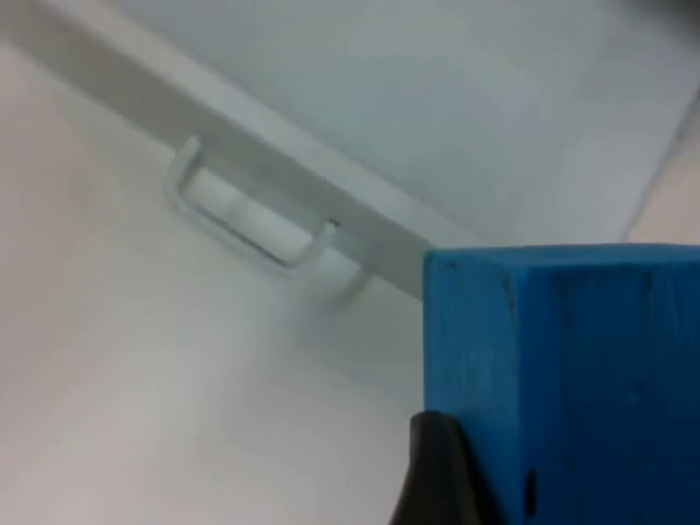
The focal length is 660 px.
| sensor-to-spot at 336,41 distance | 339 millimetres |
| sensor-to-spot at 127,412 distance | 270 millimetres |
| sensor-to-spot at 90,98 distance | 305 millimetres |
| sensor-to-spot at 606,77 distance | 343 millimetres |
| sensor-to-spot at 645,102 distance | 340 millimetres |
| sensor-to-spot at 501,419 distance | 89 millimetres |
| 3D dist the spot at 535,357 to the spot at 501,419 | 11 millimetres |
